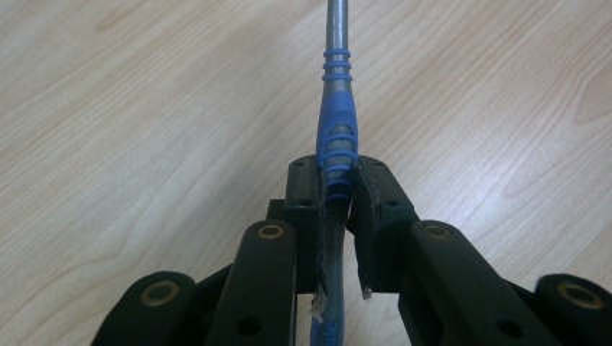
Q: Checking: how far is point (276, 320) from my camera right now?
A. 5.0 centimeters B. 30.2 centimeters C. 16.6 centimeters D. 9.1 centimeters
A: A
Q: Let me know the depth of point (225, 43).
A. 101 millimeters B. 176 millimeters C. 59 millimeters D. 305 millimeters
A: B
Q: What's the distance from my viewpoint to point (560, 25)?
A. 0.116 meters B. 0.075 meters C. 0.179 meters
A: C
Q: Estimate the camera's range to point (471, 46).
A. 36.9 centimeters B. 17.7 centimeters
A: B
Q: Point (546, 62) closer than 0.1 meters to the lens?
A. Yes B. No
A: B
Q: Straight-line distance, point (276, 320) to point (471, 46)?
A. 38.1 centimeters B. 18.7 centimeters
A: B
